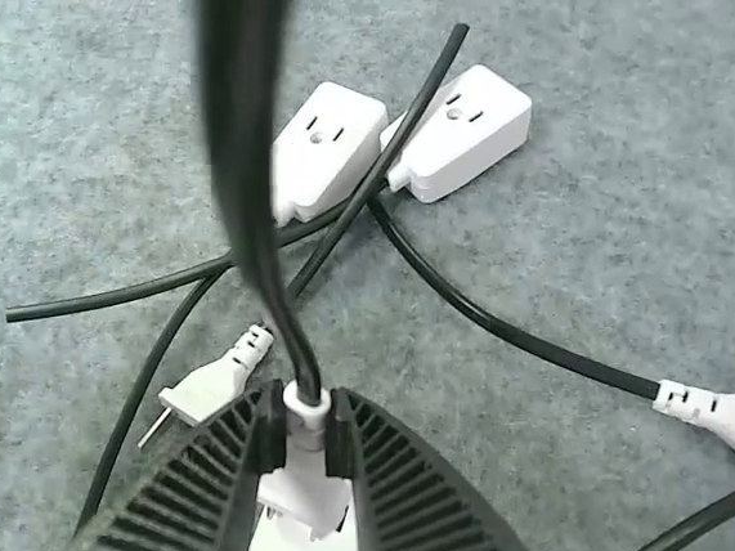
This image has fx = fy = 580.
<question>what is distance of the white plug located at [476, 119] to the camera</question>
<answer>23 centimeters</answer>
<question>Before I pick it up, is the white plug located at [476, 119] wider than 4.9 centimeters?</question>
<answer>no</answer>
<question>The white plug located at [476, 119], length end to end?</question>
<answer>6 centimeters</answer>
